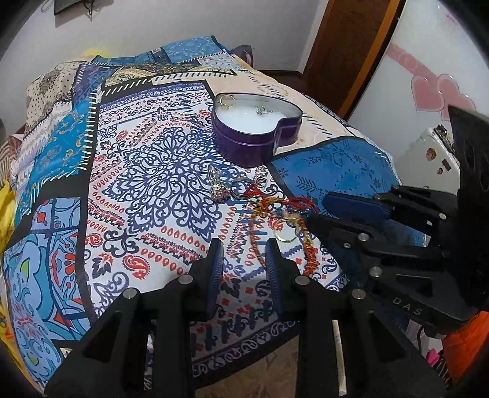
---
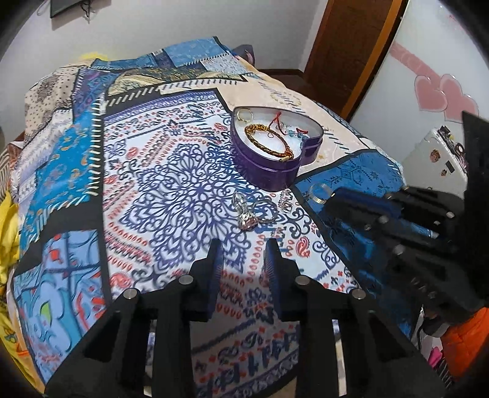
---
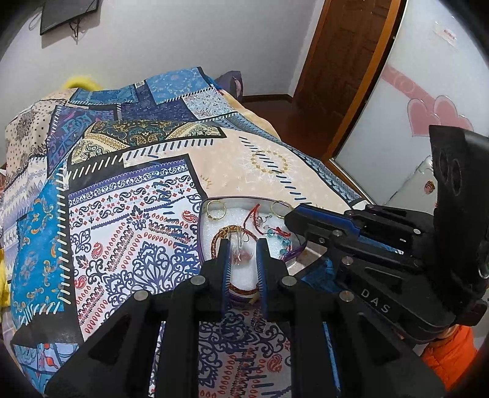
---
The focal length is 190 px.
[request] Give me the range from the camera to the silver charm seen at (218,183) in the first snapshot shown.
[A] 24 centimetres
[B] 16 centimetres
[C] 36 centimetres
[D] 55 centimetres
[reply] B
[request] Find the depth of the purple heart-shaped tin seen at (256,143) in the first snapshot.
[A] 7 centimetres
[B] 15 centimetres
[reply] B
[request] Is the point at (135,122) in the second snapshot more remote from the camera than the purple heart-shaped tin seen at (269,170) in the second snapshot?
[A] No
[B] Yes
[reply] B
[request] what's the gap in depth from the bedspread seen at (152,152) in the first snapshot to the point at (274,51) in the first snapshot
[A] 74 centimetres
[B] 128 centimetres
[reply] B
